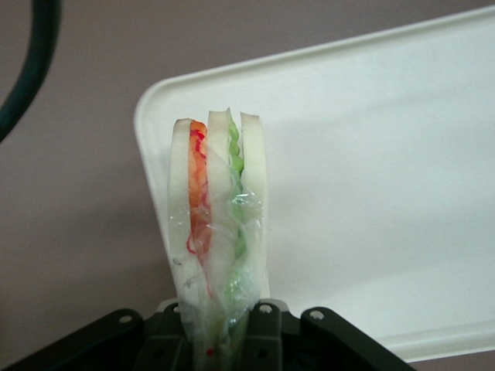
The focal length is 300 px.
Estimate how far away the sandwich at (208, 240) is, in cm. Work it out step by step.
Real span ≈ 3.9 cm
Endpoints: (168, 241), (263, 239)
Apparent span = sqrt((263 - 168)^2 + (241 - 239)^2) = 95 px
Distance from the camera = focal length * real span / apparent span = 300 * 3.9 / 95 = 12.3 cm
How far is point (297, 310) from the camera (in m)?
0.26
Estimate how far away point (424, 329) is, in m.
0.26
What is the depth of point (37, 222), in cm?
25.7
